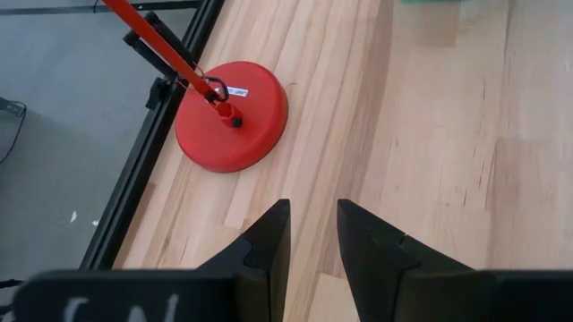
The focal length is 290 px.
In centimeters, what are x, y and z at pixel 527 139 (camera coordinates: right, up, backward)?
(22.0, 2.2, -26.4)

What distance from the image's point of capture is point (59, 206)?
5.477 feet

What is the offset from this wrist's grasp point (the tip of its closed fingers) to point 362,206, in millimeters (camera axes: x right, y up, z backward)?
(63, -23, -180)

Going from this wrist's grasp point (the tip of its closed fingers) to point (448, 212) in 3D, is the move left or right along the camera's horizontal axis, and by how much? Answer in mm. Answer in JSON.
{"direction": "right", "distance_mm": 136}

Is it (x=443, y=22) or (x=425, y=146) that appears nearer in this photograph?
(x=425, y=146)

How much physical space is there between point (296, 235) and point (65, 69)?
8.663ft

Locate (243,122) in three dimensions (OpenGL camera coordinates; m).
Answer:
(-0.053, 0.047, -0.336)

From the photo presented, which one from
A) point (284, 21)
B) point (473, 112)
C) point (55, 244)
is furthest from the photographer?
point (55, 244)

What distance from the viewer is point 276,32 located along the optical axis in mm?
407

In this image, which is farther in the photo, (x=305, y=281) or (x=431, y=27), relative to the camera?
(x=431, y=27)

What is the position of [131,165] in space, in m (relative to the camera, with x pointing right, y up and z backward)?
(-0.211, -0.003, -0.386)

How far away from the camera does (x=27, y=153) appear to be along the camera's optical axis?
1944 mm

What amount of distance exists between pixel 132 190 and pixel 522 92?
451 millimetres

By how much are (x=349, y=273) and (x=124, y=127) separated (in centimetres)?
195.9

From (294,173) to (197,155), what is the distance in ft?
0.386

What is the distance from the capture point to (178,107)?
0.413m

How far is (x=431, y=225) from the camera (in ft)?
0.868

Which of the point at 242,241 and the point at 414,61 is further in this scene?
the point at 414,61

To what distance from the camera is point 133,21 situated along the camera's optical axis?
0.181 m

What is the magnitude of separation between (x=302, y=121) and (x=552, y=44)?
0.864 ft

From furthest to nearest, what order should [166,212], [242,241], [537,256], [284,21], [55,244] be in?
[55,244] > [284,21] > [166,212] > [537,256] > [242,241]

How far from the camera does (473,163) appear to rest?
0.891 ft

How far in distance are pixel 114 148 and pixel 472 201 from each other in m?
1.892

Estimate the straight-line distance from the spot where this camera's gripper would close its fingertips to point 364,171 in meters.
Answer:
0.204

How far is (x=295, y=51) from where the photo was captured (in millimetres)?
384

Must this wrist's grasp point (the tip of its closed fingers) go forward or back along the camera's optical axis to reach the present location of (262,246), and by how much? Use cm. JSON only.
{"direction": "back", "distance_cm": 4.1}

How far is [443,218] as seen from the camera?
0.864 feet
